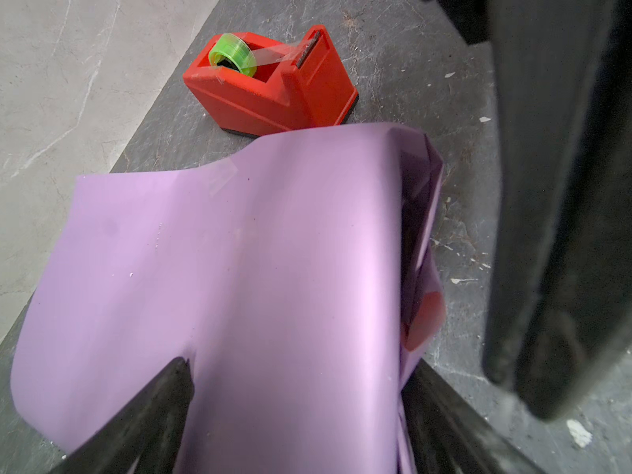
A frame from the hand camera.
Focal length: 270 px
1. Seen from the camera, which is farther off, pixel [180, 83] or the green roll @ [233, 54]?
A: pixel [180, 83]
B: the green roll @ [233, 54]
A
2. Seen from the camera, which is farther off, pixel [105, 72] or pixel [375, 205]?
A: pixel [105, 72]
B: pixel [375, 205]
A
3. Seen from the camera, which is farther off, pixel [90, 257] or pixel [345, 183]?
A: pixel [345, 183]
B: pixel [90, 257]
B
